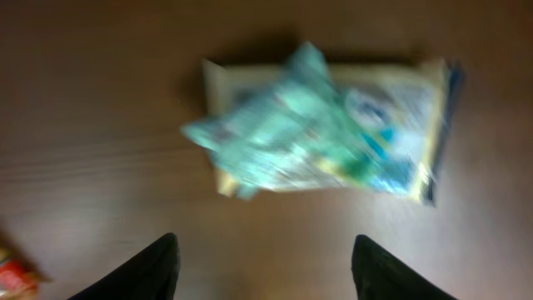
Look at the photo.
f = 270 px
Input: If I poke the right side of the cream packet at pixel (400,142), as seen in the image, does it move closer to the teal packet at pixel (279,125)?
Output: Yes.
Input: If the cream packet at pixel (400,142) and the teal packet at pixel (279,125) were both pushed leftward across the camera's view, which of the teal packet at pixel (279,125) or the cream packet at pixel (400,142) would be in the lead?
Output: The teal packet.
